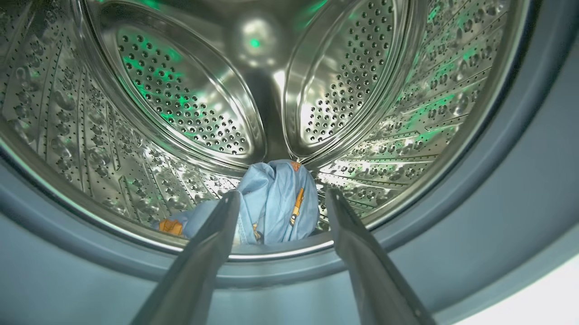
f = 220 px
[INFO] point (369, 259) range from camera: 0.07 m
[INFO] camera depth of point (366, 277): 0.06 m
